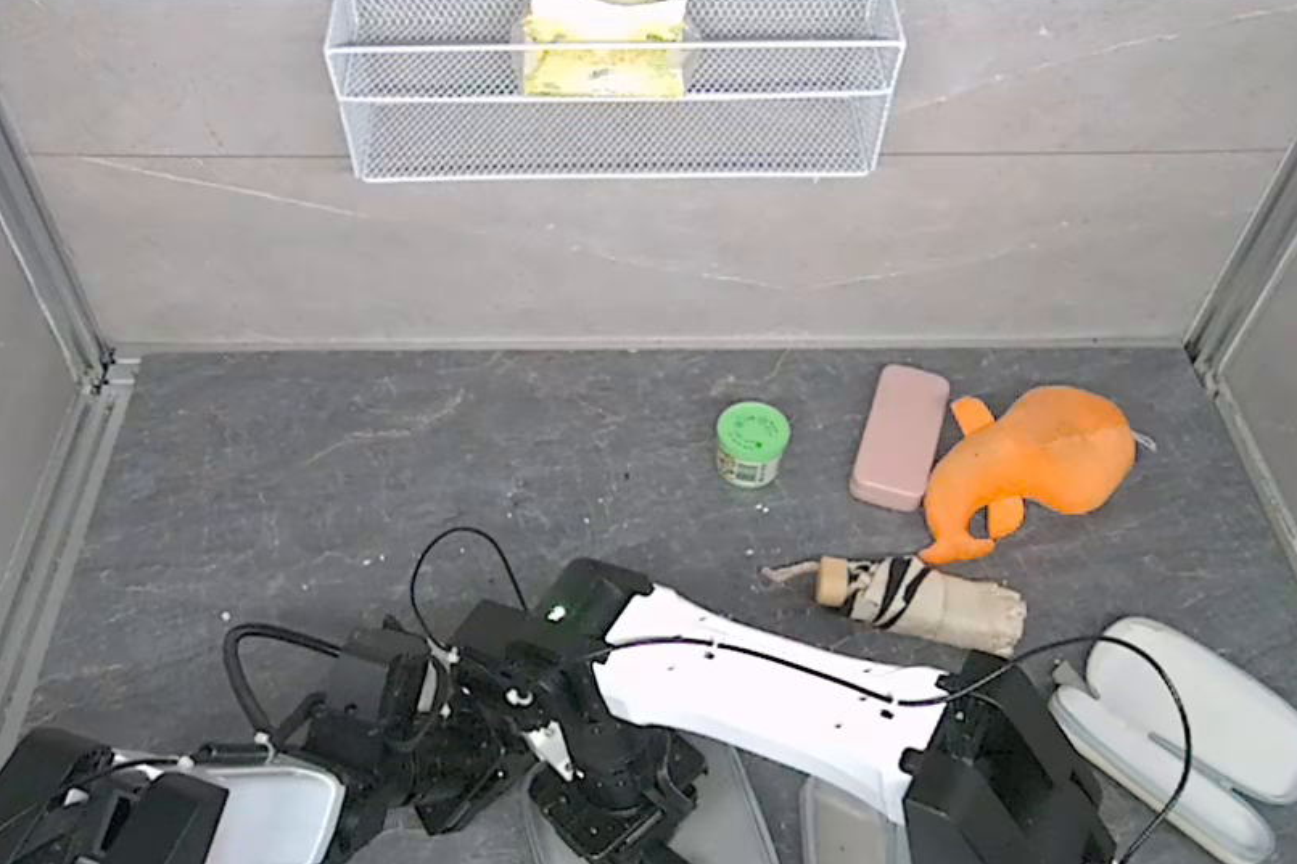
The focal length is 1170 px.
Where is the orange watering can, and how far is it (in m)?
(1069, 448), 1.056 m
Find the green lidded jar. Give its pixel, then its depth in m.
(753, 435), 1.102 m
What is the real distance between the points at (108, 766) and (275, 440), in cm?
65.9
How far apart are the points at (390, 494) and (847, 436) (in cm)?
45.0
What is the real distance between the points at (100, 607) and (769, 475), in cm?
61.9
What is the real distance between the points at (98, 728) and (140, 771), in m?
0.49
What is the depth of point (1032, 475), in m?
1.07
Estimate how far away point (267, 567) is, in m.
1.07
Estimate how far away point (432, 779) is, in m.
0.81
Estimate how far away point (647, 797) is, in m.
0.73
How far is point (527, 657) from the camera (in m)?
0.64
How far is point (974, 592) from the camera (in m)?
1.00
